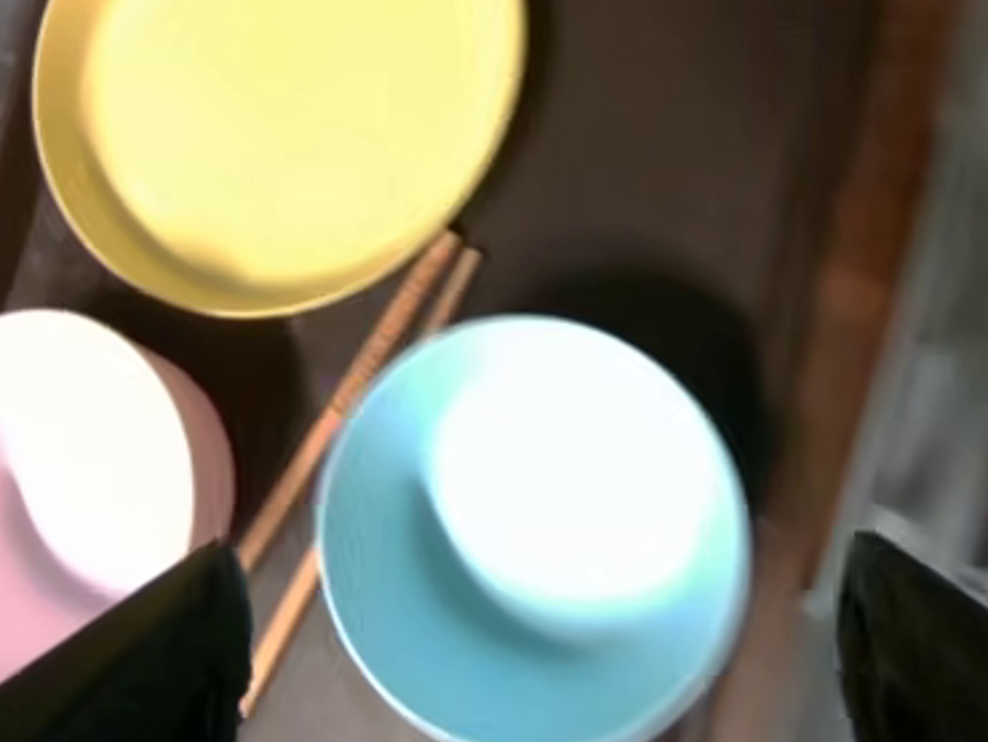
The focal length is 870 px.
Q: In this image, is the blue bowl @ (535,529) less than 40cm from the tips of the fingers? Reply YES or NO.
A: YES
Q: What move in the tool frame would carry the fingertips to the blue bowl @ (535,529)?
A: 0.2cm right; 11.2cm down; 15.0cm forward
